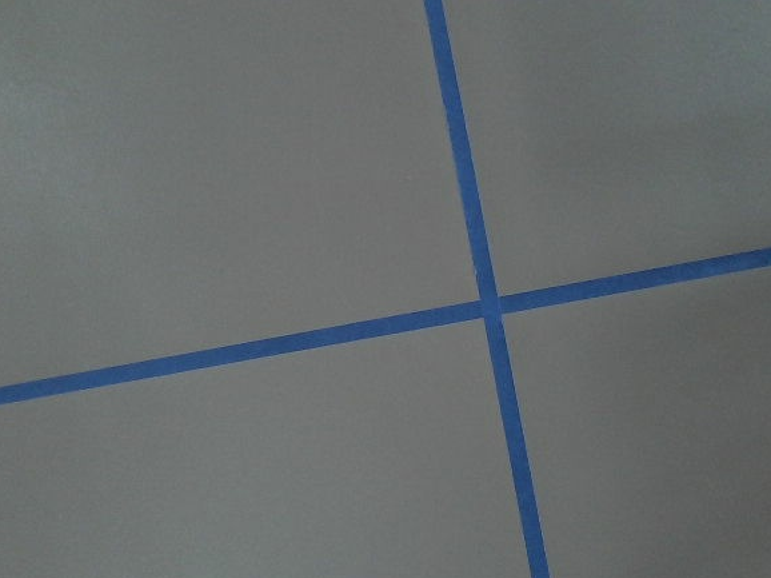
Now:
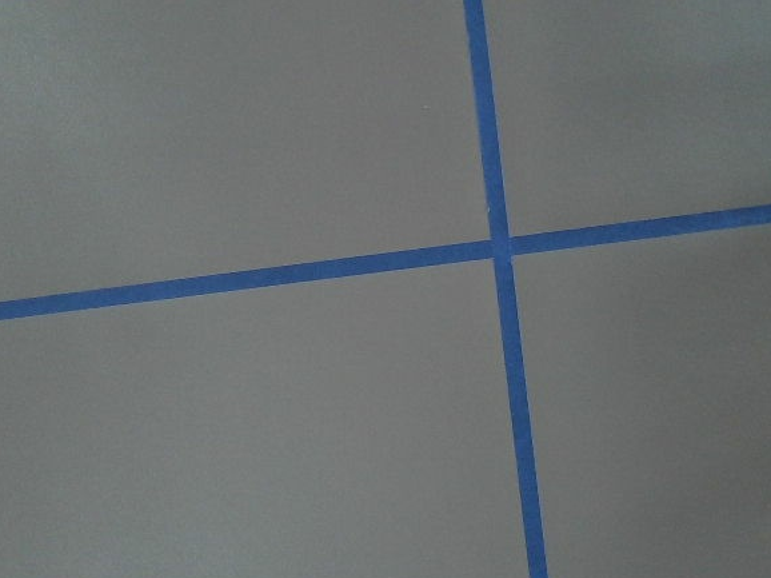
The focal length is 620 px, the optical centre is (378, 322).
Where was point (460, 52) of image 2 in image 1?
[439, 124]
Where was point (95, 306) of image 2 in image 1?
[99, 386]
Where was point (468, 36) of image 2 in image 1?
[446, 109]
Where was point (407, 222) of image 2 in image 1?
[398, 288]
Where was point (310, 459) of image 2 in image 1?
[316, 526]
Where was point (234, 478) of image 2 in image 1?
[242, 549]
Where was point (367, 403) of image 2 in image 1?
[369, 467]
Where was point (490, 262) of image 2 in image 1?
[480, 321]
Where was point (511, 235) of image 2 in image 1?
[499, 295]
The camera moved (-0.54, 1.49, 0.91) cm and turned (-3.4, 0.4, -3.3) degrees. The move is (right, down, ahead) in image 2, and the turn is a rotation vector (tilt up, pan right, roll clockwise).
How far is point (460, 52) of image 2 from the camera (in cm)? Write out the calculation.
Match in image 1: (439, 124)
Lens distortion: small
With the camera's turn undone = (439, 124) rotated by (3.4, -0.4, 3.3) degrees = (448, 87)
Shift in y = 87 − 52 = 35 px
Pixels from centre = 87 − 322 = -235 px
Depth = (focal length × move down − pixels from centre × move ahead) ÷ shift = (620 × 1.49 − (-235) × 0.91) ÷ 35 = (923.8 − (-213.85)) ÷ 35 = 1137.65 ÷ 35 = 32.5 cm
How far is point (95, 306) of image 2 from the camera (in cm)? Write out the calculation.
Match in image 1: (99, 386)
Lens distortion: small
With the camera's turn undone = (99, 386) rotated by (3.4, -0.4, 3.3) degrees = (93, 333)
Shift in y = 333 − 306 = 27 px
Pixels from centre = 333 − 322 = 11 px
Depth = (focal length × move down − pixels from centre × move ahead) ÷ shift = (620 × 1.49 − 11 × 0.91) ÷ 27 = (923.8 − 10.01) ÷ 27 = 913.79 ÷ 27 = 33.8 cm
